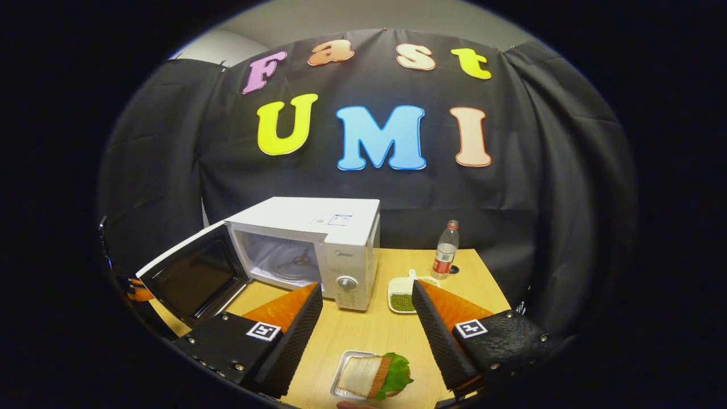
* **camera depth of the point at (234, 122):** 25.4 inches.
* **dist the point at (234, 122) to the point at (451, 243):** 43.8 inches.
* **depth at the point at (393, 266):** 24.3 inches.
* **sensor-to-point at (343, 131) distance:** 26.2 inches.
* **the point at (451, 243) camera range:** 19.1 inches.
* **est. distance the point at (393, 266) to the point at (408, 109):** 27.1 inches.
